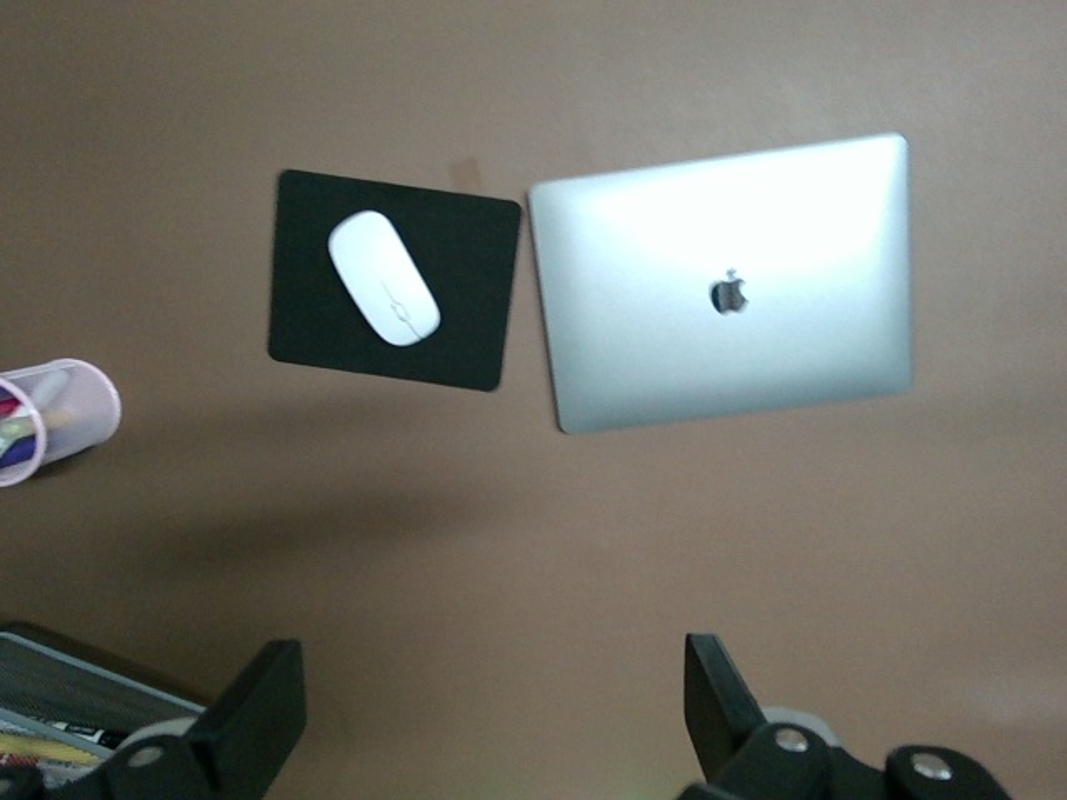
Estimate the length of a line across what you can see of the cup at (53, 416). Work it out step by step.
Real size ≈ 8.0 cm
Edges: (41, 365), (63, 457)
Size in pixels = √((63 − 41)² + (457 − 365)²) = 95 px
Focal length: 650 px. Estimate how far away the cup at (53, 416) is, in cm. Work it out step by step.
Distance from the camera = focal length × real size ÷ size in pixels = 650 × 8.0 ÷ 95 = 54.7 cm
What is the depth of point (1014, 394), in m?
0.55
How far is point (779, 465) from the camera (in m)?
0.57
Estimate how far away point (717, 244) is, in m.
0.53
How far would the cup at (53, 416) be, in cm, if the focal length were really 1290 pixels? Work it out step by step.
Distance from the camera = focal length × real size ÷ size in pixels = 1290 × 8.0 ÷ 95 = 108.6 cm
